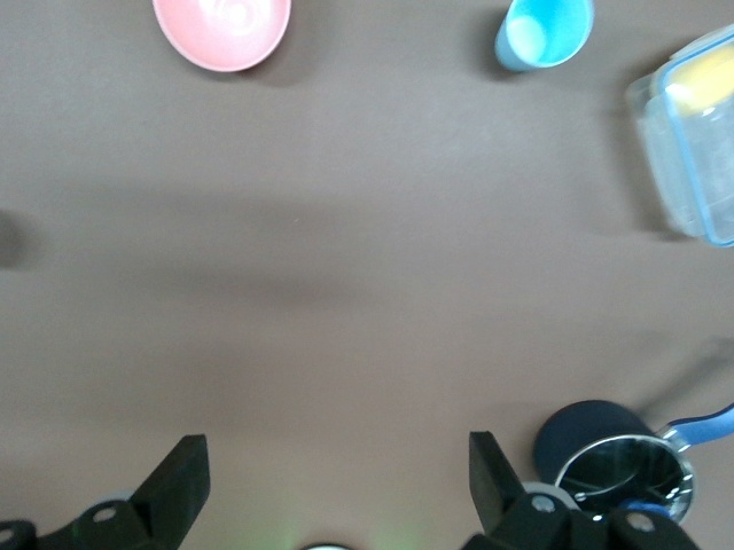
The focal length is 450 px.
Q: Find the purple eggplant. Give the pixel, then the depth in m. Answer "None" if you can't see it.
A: None
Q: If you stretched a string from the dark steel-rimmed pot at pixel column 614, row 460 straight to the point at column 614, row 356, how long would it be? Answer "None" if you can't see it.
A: I get 0.135 metres.
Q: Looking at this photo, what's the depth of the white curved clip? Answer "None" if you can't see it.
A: None
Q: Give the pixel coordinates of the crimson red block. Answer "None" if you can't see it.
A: None
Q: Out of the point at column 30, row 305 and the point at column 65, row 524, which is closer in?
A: The point at column 30, row 305, I think.
